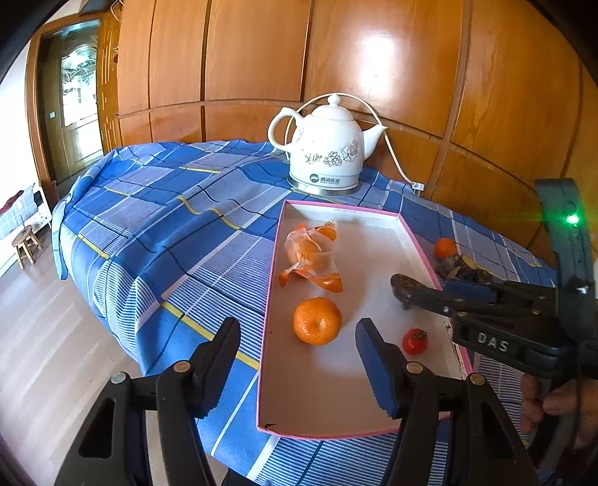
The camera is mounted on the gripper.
I need to know: is the pink tray near <266, 325> over 370 millimeters from the camera? (yes/no)
Answer:
No
What depth would a depth sensor at the camera report for the orange near <316, 320>, in mm? No need to be exact. Just the number.
Answer:
180
Next, the distance between the point at <240, 194> and the orange near <316, 320>. In mm, please. No need to be exact. Just the number.
Answer:
297
Find the real distance, not the image one, between the point at <327, 368> and the point at <360, 271>. In mm, please. No need to be exact. Just the number.
Answer:
132
What's the distance to the dark fruit near <400, 284> from the camera position, in mm? No need to be exact. Just the number.
Answer:
222
From this vantage point, how far off is the point at <279, 427>, in mm? No need to be exact. Just the number.
Answer:
139
